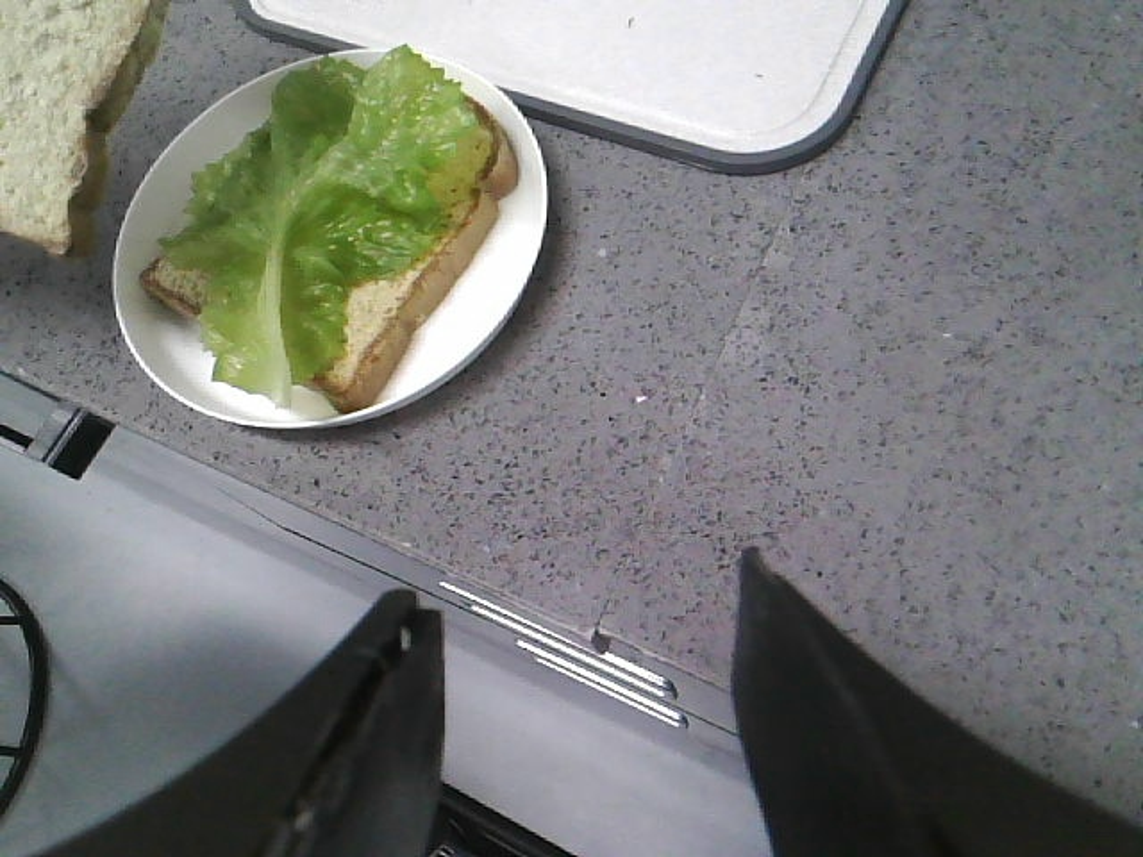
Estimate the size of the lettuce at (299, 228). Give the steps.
Real size ≈ 14.2 cm
Edge pixels: (204, 340), (436, 68)
Size in the image = sqrt((436 - 204)^2 + (340 - 68)^2) = 358 px
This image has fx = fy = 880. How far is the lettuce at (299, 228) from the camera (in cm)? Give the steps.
Distance from the camera = focal length * real size / size in the image = 880 * 14.2 / 358 = 34.9 cm
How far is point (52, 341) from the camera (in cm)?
38.6
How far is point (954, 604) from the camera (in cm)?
28.4
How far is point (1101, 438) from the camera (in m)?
0.299
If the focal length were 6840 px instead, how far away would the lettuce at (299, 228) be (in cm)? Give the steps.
Distance from the camera = focal length * real size / size in the image = 6840 * 14.2 / 358 = 271.3 cm
